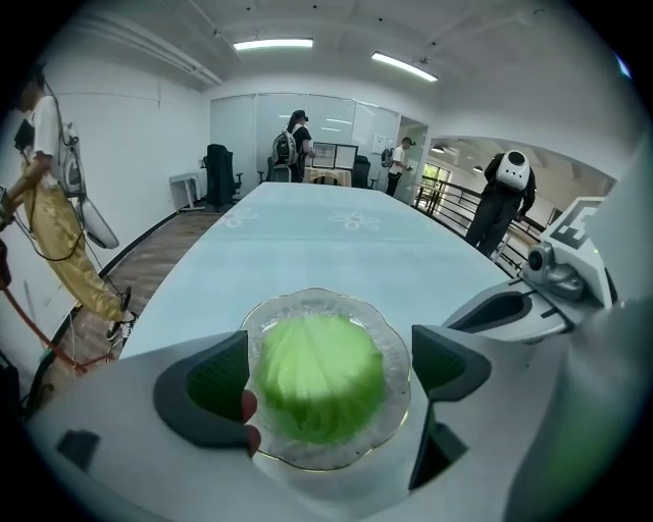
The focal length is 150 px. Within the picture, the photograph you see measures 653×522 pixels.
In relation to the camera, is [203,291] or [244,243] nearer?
[203,291]

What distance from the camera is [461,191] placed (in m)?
3.124

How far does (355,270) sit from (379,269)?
45mm

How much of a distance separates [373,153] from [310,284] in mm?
4597

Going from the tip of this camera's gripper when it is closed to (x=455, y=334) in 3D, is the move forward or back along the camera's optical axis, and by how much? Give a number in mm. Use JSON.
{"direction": "back", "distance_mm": 58}

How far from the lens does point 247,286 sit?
199 mm

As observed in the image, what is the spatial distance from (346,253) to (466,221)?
4.519 m

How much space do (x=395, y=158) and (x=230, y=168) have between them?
10.990ft

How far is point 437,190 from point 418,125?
7.268 feet

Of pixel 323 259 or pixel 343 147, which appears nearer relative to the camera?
pixel 323 259

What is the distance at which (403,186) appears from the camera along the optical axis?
415.3 centimetres

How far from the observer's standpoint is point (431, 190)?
3.361m

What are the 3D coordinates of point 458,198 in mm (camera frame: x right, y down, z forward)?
(3540, -1623, 3269)

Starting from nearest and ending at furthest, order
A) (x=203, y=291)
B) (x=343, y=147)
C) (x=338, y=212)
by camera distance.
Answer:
(x=203, y=291) → (x=338, y=212) → (x=343, y=147)

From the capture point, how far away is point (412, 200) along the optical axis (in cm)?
416.3

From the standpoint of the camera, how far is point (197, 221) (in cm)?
216.9

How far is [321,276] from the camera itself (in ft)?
0.771

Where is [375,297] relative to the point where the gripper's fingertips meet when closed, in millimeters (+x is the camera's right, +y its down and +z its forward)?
(61, 3, 101)

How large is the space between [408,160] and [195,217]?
5.816 m

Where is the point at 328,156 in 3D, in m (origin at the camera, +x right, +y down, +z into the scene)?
(0.005, -2.123, 2.868)

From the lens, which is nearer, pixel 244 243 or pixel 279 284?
pixel 279 284

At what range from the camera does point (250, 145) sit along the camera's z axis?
3.020 meters

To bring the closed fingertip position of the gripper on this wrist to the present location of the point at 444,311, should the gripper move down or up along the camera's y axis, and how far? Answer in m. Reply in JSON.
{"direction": "down", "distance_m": 0.029}

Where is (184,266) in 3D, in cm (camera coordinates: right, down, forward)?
(-24.9, 1.5, 20.9)

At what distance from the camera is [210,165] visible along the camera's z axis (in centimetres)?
203.5

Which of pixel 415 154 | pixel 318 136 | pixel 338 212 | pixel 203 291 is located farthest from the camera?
pixel 415 154

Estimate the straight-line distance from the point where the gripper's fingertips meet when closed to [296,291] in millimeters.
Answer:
108
